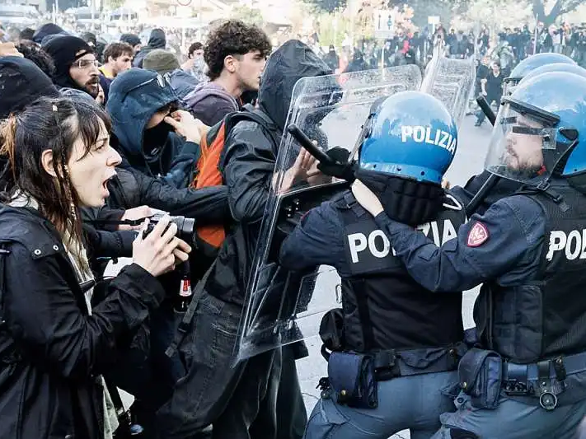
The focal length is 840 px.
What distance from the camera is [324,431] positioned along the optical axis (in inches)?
105

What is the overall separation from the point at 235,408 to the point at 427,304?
1.12 meters

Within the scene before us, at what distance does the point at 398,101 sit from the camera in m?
2.58

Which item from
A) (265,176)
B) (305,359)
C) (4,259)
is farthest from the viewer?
(305,359)

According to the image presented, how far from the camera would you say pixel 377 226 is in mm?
2558

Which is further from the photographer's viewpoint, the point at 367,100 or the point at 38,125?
the point at 367,100

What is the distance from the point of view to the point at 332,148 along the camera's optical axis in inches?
113

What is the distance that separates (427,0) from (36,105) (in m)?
23.9

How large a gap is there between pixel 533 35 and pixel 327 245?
17.9m

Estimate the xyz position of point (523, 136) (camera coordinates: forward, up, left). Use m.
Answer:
(2.60, 0.26, -0.71)

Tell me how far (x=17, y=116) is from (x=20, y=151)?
0.11 meters

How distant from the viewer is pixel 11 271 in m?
2.03

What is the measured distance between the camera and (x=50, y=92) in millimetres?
2768

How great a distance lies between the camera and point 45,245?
2.08m

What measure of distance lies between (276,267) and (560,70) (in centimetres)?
119

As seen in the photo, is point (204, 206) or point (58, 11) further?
point (58, 11)

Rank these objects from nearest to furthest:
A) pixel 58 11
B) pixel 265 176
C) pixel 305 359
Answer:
pixel 265 176
pixel 305 359
pixel 58 11

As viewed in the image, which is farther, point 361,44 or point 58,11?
point 58,11

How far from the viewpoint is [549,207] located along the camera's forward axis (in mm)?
2453

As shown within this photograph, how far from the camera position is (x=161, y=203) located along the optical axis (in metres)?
3.35

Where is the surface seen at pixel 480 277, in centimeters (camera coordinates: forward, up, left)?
(245, -17, -55)

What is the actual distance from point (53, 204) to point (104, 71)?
709 centimetres

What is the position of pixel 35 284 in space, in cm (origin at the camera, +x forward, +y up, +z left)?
(204, -16, 63)
